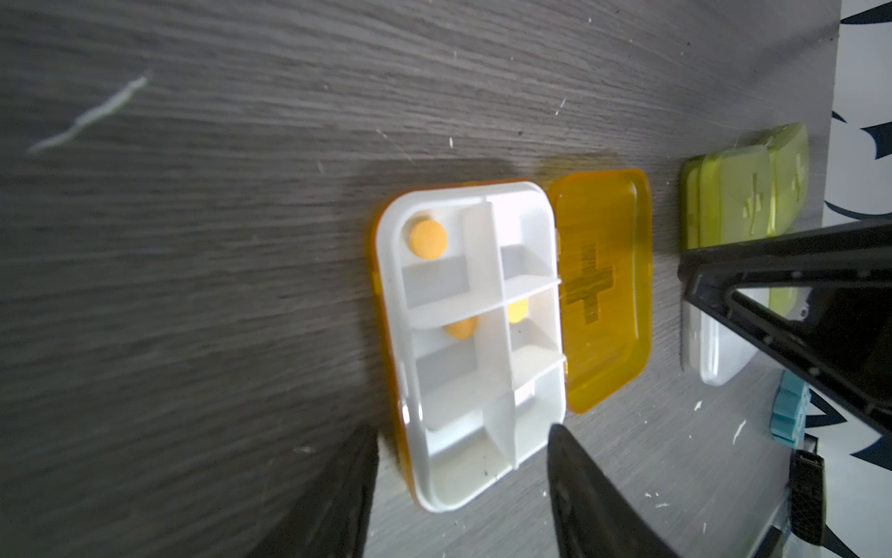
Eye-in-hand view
(1) Tell me the gap between the fingertips and the lid at [599, 202].
A: 0.504 metres
B: 0.112 metres
C: 1.069 metres
D: 0.237 metres
Solution: B
